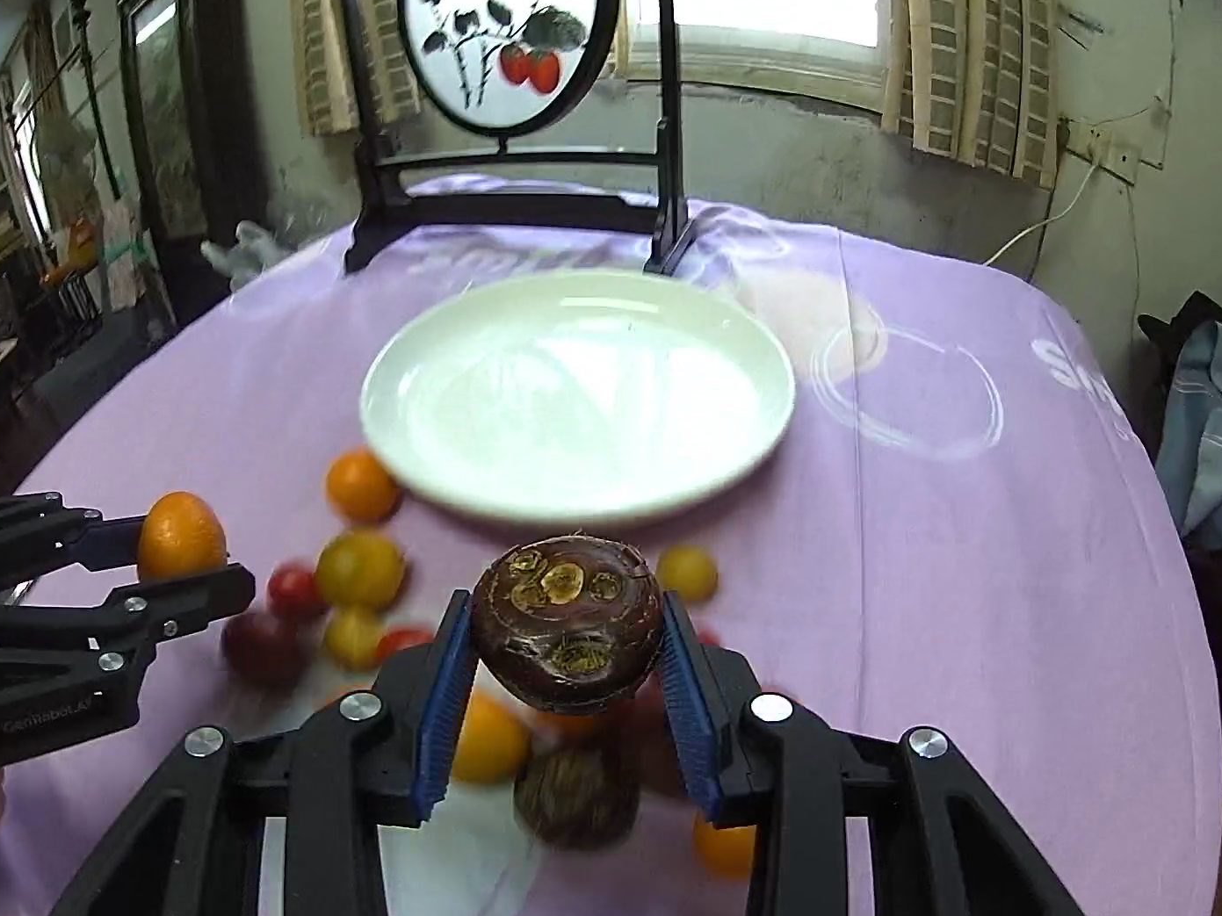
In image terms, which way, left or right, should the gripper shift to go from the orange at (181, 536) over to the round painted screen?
right
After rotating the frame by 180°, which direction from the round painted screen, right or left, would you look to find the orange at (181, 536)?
right
